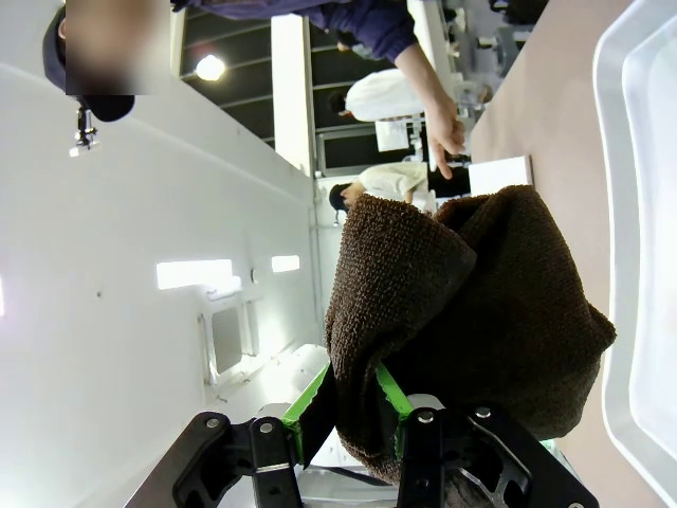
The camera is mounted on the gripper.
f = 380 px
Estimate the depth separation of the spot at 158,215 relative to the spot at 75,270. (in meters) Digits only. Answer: 0.74
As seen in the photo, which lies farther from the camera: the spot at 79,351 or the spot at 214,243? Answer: spot at 214,243
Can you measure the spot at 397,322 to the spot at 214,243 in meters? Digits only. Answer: 3.13
